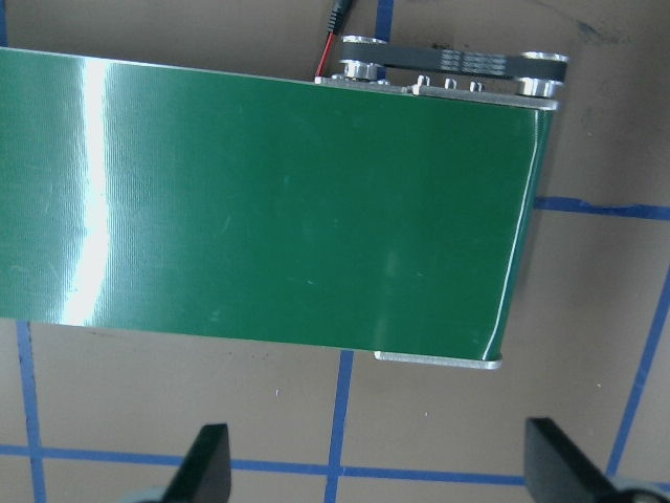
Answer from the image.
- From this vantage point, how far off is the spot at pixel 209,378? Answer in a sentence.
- The depth is 0.379 m.
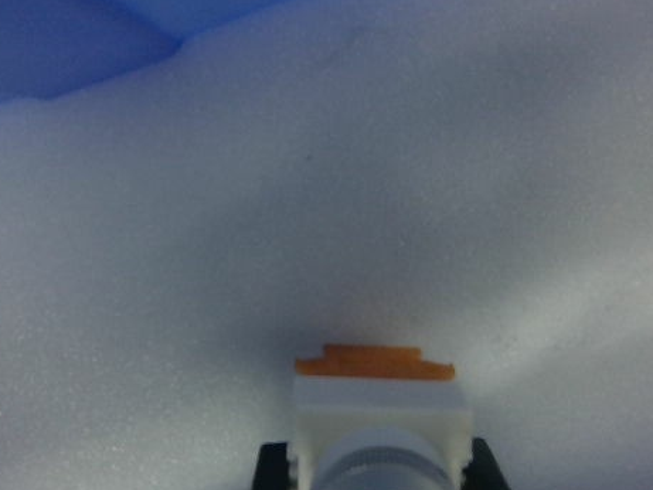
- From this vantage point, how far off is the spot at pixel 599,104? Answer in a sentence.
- The depth is 0.185 m.
